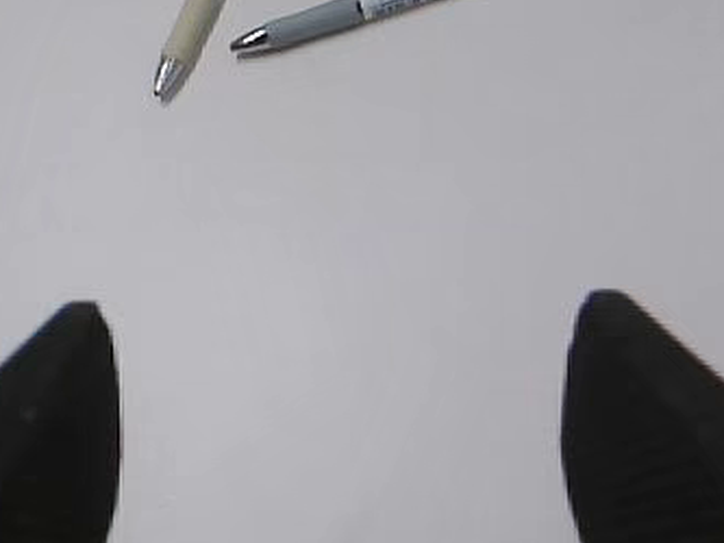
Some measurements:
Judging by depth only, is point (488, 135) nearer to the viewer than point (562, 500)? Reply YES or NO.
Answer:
NO
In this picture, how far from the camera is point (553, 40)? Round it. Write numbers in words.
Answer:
sixteen inches
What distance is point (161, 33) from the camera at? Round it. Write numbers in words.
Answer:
seventeen inches
